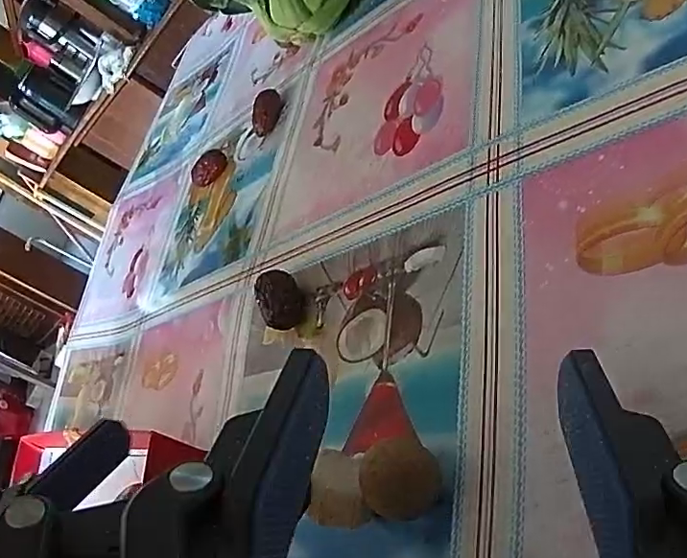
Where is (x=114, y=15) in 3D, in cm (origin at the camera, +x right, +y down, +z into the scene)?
(-65.5, -68.9, 142.3)

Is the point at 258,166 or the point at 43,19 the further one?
the point at 43,19

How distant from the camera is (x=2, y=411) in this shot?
11.857ft

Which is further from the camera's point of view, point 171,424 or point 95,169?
point 95,169

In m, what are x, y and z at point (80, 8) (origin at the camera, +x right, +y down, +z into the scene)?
(-0.770, -0.719, 1.419)

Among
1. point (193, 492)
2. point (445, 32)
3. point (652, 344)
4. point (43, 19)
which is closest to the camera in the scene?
point (193, 492)

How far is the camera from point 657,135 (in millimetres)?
143

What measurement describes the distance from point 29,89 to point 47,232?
2444 millimetres

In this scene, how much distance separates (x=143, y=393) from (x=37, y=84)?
161.0cm

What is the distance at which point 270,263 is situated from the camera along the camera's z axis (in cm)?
28.0

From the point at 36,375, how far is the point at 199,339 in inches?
151.87

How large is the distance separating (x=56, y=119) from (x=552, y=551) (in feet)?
6.054

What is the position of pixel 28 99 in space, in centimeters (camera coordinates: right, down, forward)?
(-98.4, -50.5, 156.4)

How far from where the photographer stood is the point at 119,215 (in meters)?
0.531

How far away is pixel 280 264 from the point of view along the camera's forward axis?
0.891 ft

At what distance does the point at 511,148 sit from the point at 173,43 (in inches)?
56.54

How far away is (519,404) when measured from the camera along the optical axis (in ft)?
0.484

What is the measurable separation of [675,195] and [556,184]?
40mm

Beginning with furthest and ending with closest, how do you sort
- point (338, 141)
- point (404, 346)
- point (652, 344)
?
point (338, 141) > point (404, 346) > point (652, 344)

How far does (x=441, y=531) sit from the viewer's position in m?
0.150

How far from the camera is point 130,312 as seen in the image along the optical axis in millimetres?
420

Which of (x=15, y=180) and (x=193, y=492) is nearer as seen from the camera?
(x=193, y=492)

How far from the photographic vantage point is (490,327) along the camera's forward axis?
164 mm
